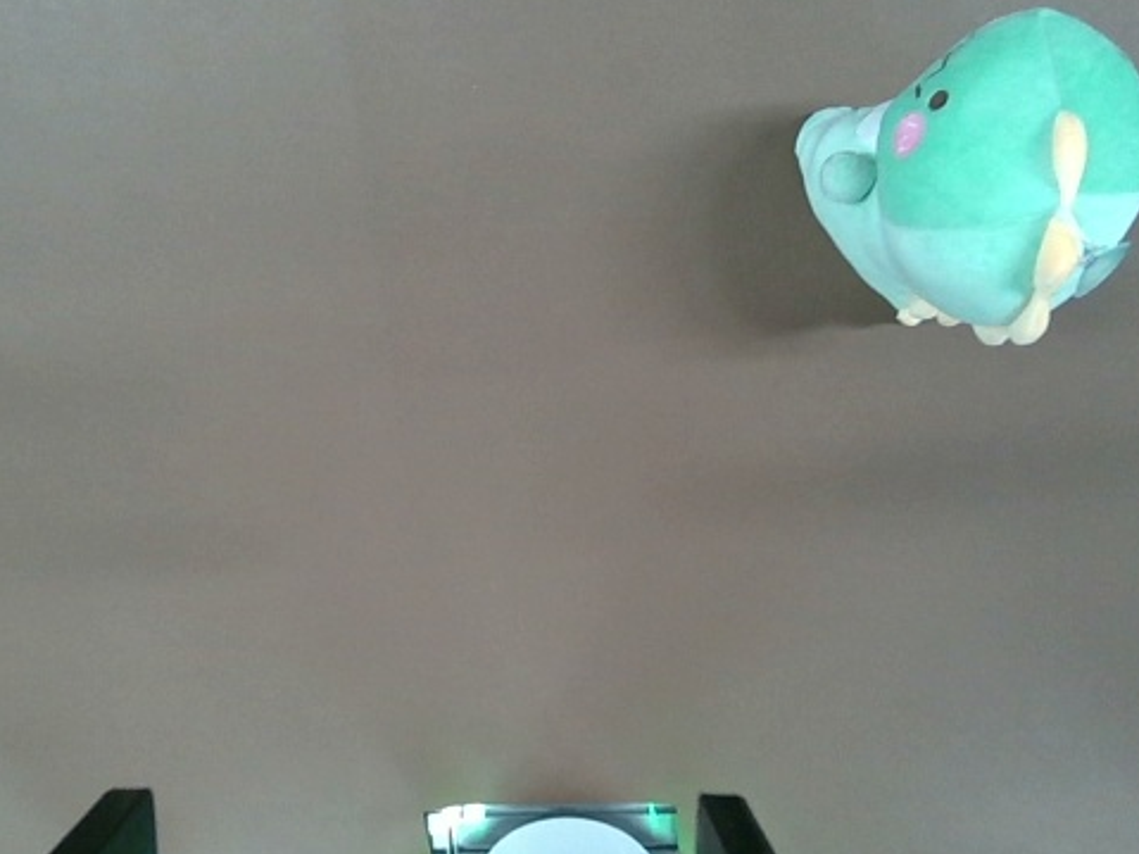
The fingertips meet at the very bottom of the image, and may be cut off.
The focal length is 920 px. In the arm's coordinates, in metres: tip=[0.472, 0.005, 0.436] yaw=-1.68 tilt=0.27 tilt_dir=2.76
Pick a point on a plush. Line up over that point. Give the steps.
Plush: pixel (983, 193)
Spot straight below the gripper: (522, 317)
Error right in the picture ≈ 0.191 m
Error up in the picture ≈ 0.087 m
Picture right, in the arm's axes = (cos(yaw), sin(yaw)) = (cos(-1.68), sin(-1.68)) = (-0.109, -0.994)
Picture up, in the arm's axes = (-sin(yaw), cos(yaw)) = (0.994, -0.109)
Move = error right × picture right + error up × picture up = 0.191 × (-0.109, -0.994) + 0.087 × (0.994, -0.109) = (0.066, -0.199) m
Goal = tip + move = (0.472, 0.005) + (0.066, -0.199) = (0.538, -0.194) m
Distance to move = √(0.066² + (-0.199)²) = 0.210 m
Lined up before moving (within 0.02 m)? 0.210 ≥ 0.02, so no
